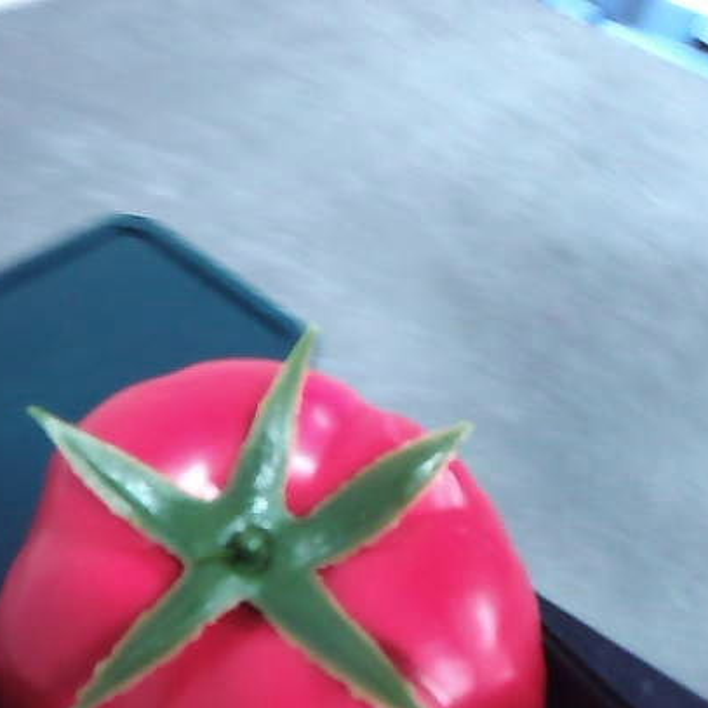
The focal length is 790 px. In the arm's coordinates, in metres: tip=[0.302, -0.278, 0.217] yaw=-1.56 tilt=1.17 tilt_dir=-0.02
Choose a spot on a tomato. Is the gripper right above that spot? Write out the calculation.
Tomato: at (263, 609)
Spot straight below the gripper: (273, 608)
Gap right in the image: about -0.003 m
Gap up in the image: about -0.015 m
Image right, in the arm's axes = (cos(yaw), sin(yaw)) = (cos(-1.56), sin(-1.56)) = (0.011, -1.000)
Image up, in the arm's axes = (-sin(yaw), cos(yaw)) = (1.000, 0.011)
Move = gap right * image right + gap up * image up = -0.003 * (0.011, -1.000) + (-0.015) * (1.000, 0.011) = (-0.015, 0.003) m
Target = tip + move = (0.302, -0.278) + (-0.015, 0.003) = (0.287, -0.275) m
Distance to move = sqrt((-0.015)^2 + 0.003^2) = 0.015 m
Lined up (within 0.02 m)? 0.015 < 0.02, so yes
